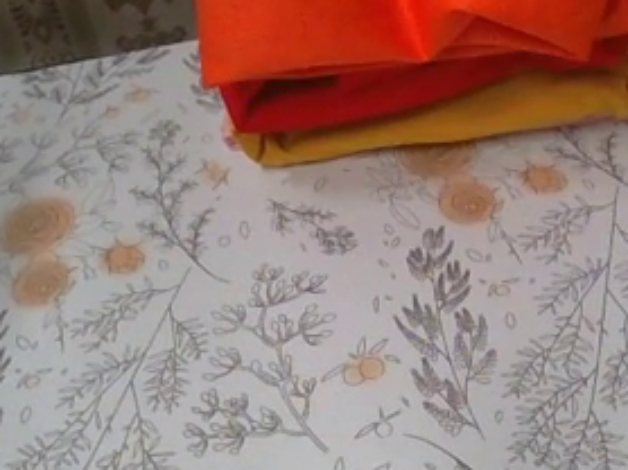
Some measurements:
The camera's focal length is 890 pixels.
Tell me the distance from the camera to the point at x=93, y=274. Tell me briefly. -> Measured from the camera, the point at x=93, y=274 is 16.2in away.
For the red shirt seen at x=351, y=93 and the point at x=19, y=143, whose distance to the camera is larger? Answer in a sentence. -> Of the red shirt seen at x=351, y=93 and the point at x=19, y=143, the one farther from the camera is the point at x=19, y=143.
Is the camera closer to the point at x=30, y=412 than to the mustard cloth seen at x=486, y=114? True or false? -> True.
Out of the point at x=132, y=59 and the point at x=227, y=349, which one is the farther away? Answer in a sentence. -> Ranking the point at x=132, y=59 and the point at x=227, y=349 by depth, the farther comes out as the point at x=132, y=59.
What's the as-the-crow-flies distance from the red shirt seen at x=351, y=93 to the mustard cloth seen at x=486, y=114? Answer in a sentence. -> The distance separating the red shirt seen at x=351, y=93 and the mustard cloth seen at x=486, y=114 is roughly 2.7in.
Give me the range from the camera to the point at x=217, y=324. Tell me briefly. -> The depth of the point at x=217, y=324 is 15.0in.
